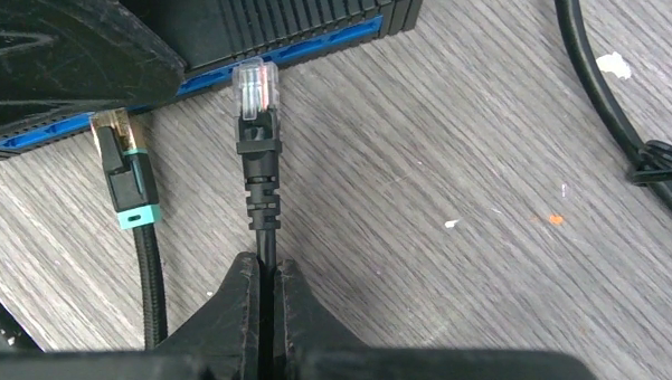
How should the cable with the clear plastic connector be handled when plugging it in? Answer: Hold it firmly just behind the connector, line the clear end up with a matching port, and push it in gently without bending the cable.
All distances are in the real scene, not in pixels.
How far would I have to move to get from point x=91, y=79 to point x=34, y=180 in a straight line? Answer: approx. 6.8 cm
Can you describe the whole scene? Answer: A black gripper reaches in over a grey wood-grain surface, near a black device with a blue strip along its edge. Two dark cables with connectors lie by the device, one with a clear end and one with a teal band. Another black cable with a tie around it runs along the right side, and there are a few small white and orange specks on the surface.
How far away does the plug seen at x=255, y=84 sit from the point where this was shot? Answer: approx. 12.7 cm
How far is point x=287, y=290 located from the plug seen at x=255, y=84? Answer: approx. 5.5 cm
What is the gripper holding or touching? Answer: A black cable with a clear plastic connector
